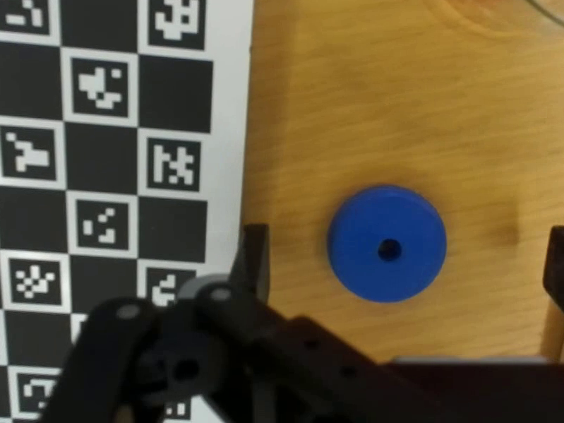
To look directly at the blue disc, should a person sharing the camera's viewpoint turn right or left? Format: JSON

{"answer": "right"}

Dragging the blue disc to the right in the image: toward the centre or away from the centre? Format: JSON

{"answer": "away from the centre"}

